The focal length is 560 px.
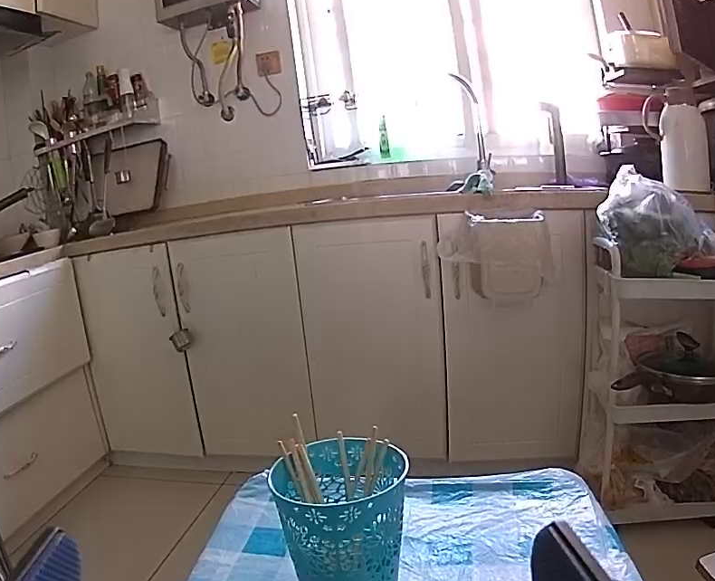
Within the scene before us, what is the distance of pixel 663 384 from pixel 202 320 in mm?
1202

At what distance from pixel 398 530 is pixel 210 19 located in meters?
1.902

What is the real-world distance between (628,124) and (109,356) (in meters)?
1.699

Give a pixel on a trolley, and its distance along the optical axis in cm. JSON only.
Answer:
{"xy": [675, 411], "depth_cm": 106.7}

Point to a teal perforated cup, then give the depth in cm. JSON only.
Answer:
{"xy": [341, 529], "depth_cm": 45.1}

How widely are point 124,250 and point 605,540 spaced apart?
1.426 m

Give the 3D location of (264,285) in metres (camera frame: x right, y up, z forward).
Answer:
(-0.245, 0.015, 1.470)

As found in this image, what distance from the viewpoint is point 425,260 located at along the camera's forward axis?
137.9 cm

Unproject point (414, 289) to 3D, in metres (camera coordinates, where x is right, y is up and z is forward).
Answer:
(0.144, 0.005, 1.396)

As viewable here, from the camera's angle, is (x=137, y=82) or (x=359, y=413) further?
(x=137, y=82)

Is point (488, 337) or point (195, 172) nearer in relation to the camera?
point (488, 337)

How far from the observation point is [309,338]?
1.480 metres

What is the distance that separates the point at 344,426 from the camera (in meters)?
1.515

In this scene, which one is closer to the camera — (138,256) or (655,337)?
(655,337)

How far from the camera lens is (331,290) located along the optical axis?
1442mm

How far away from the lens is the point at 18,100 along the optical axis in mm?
1891

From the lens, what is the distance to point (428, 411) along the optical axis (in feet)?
4.768

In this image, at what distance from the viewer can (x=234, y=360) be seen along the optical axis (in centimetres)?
153.1

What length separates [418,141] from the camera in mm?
1902
